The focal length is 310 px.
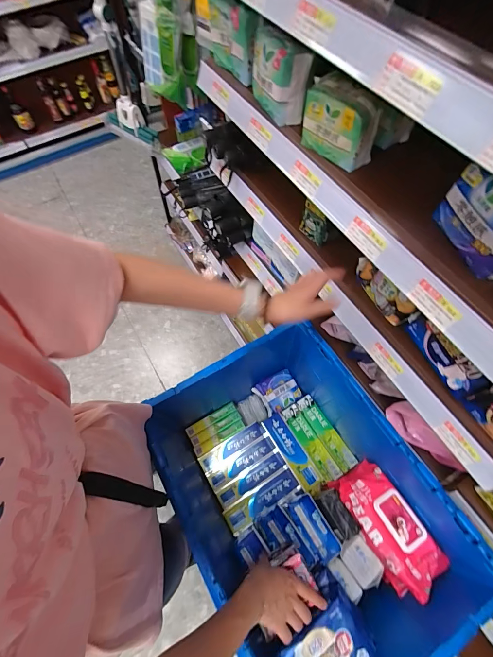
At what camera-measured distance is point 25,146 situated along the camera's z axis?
2.177 m

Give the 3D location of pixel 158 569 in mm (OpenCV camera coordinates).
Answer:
(-133, 366, 465)

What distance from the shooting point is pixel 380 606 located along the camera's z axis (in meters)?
0.603

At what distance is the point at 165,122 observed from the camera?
4.387 feet

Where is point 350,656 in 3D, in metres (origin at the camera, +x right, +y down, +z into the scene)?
(0.166, 0.524, 0.489)

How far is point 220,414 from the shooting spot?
852 millimetres

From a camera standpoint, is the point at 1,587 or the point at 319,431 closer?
the point at 1,587

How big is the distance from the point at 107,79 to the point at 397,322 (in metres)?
2.719

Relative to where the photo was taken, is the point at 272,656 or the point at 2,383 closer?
the point at 2,383

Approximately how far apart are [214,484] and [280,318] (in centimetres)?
54.6

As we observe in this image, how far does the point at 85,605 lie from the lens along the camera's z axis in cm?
26.7

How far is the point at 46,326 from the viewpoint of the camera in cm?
27.2

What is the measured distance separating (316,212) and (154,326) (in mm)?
1215

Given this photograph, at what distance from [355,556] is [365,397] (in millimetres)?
343

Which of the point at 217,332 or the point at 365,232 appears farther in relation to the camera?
the point at 217,332

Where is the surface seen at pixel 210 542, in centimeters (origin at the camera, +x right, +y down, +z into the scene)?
(-7.8, 46.7, 66.8)

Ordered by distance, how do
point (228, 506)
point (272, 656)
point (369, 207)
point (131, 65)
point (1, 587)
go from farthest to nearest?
point (131, 65) > point (228, 506) > point (272, 656) > point (369, 207) > point (1, 587)

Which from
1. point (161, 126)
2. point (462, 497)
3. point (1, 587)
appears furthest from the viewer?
point (161, 126)

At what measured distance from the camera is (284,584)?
1.540 ft

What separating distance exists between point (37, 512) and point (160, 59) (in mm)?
1113

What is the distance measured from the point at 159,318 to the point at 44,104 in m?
1.801

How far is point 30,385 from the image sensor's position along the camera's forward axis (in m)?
0.262

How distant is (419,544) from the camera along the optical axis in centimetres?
57.7
